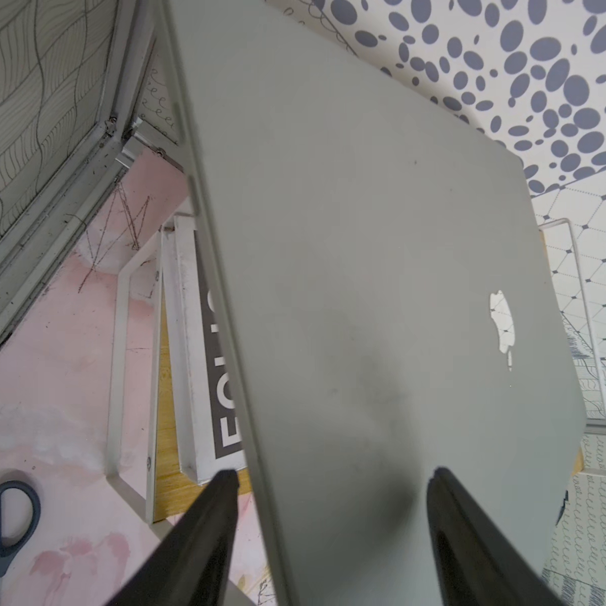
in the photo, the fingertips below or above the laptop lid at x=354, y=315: Below.
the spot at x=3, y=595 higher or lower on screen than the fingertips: Lower.
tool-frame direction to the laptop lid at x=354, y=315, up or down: Up.
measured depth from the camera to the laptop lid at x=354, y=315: 9.6 cm.
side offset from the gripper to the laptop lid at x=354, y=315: 0.6 cm right.
